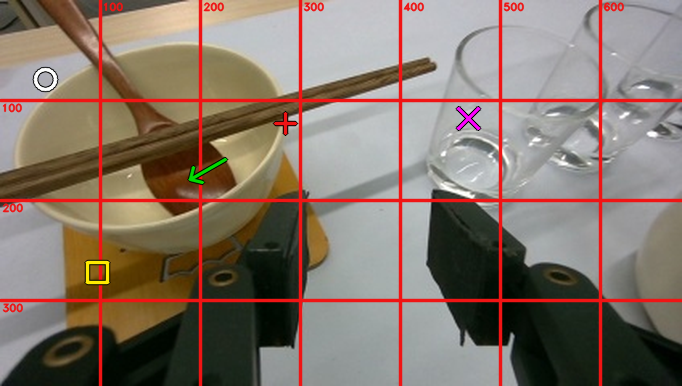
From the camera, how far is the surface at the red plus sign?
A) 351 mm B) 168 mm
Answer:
B)
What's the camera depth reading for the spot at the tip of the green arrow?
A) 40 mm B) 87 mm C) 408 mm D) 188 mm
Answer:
D)
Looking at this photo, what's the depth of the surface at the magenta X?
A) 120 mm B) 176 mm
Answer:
B)
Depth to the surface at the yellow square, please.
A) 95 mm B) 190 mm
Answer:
B)
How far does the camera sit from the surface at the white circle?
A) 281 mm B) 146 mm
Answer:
A)
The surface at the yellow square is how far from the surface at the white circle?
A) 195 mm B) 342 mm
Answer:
A)
